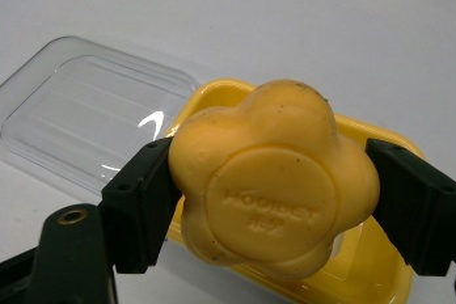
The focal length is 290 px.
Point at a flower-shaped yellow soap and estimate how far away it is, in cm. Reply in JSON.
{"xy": [275, 177], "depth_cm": 7.0}
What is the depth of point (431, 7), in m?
0.249
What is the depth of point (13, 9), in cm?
26.7
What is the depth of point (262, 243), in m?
0.075
